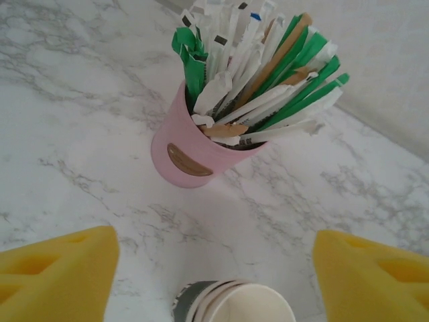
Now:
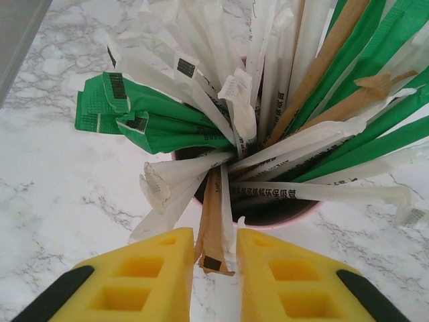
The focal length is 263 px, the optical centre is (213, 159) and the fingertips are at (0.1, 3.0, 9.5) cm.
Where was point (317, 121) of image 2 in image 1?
[271, 88]
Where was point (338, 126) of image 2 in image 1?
[286, 86]
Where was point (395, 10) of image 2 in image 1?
[311, 41]
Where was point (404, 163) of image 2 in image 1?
[312, 111]
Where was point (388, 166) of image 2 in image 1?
[305, 113]
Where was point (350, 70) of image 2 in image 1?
[288, 68]
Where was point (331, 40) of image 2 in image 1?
[278, 53]
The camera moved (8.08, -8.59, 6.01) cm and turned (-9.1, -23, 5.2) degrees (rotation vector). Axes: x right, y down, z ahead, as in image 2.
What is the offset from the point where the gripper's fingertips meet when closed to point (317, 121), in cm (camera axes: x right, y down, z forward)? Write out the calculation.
Same point in image 1: (271, 88)
Lens distortion: small
Without the rotation = (271, 88) rotated by (9.1, 23, -5.2) degrees = (398, 8)
Disparity in y = 8 - 121 = -113 px
Pixels from centre = 8 - 159 = -151 px
Depth = (focal length * move down - pixels from centre * move ahead) / disparity = (263 * (-8.59) - (-151) * 6.01) / (-113) = (-2259.17 - (-907.51)) / (-113) = -1351.66 / (-113) = 12.0 cm
Right of the camera = (x - centre x) * depth / focal length = (317 - 213) * 12.0 / 263 = 4.7 cm
Down from the camera = (y - centre y) * depth / focal length = (121 - 159) * 12.0 / 263 = -1.7 cm
From the fingertips = (right, down, depth) - fingertips = (4.7, -1.7, 12.0) - (0.1, 3.0, 9.5) = (4.6, -4.7, 2.5) cm
Between the fingers? no
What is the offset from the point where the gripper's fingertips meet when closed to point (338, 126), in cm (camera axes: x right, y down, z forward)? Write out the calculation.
Same point in image 1: (286, 86)
Lens distortion: small
Without the rotation = (286, 86) rotated by (9.1, 23, -5.2) degrees = (421, 0)
Disparity in y = 0 - 126 = -126 px
Pixels from centre = 0 - 159 = -159 px
Depth = (focal length * move down - pixels from centre * move ahead) / disparity = (263 * (-8.59) - (-159) * 6.01) / (-126) = (-2259.17 - (-955.59)) / (-126) = -1303.58 / (-126) = 10.3 cm
Right of the camera = (x - centre x) * depth / focal length = (338 - 213) * 10.3 / 263 = 4.9 cm
Down from the camera = (y - centre y) * depth / focal length = (126 - 159) * 10.3 / 263 = -1.3 cm
From the fingertips = (right, down, depth) - fingertips = (4.9, -1.3, 10.3) - (0.1, 3.0, 9.5) = (4.8, -4.3, 0.8) cm
Between the fingers? no
